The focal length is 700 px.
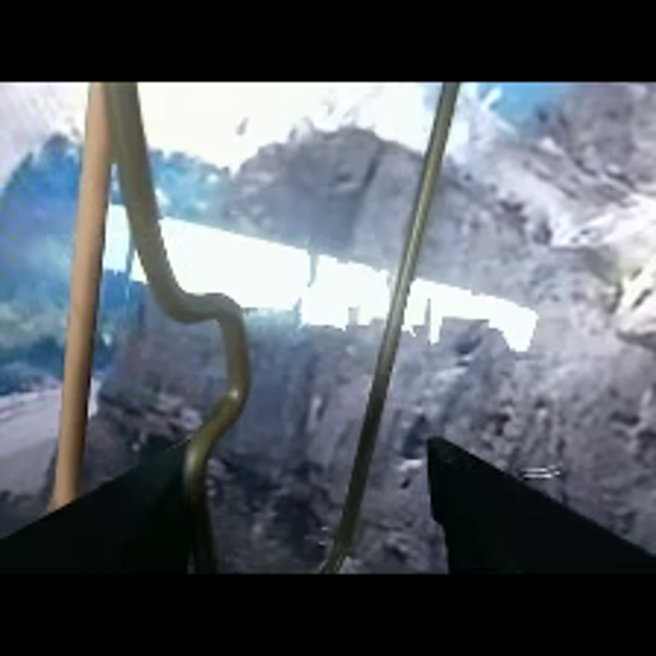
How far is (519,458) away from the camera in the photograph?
212 mm

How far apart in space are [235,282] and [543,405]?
98 mm

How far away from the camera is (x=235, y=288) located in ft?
0.683

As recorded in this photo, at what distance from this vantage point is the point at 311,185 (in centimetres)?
19.9

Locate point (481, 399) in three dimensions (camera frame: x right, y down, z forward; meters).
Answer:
(0.052, 0.018, 0.209)

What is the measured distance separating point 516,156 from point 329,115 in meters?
0.053

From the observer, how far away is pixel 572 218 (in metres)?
0.194

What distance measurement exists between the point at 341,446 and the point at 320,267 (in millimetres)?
56

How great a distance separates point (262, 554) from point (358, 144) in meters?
0.131

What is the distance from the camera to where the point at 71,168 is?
0.665 feet

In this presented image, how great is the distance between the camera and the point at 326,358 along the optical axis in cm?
21.1

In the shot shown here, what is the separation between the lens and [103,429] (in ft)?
0.731

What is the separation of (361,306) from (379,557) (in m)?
0.082

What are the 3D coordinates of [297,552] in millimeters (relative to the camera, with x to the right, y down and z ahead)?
(-3, 69, 226)

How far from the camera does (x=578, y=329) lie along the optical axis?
201mm

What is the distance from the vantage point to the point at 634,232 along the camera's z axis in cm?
19.3

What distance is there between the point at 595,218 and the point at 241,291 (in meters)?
0.102

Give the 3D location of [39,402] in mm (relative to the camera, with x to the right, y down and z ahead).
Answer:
(-84, 20, 221)
